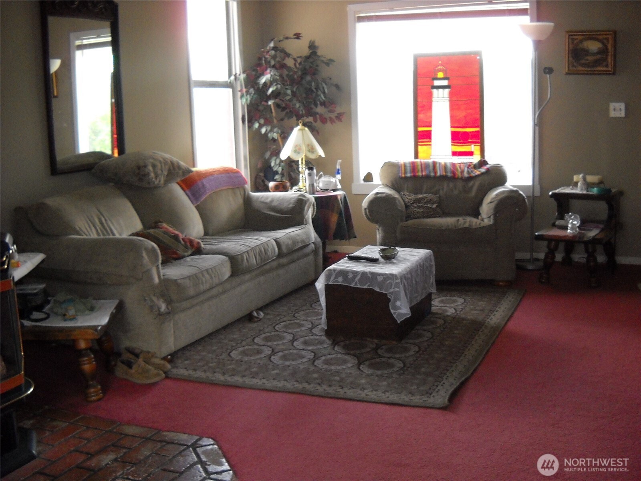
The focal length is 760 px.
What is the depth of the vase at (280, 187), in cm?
592.0
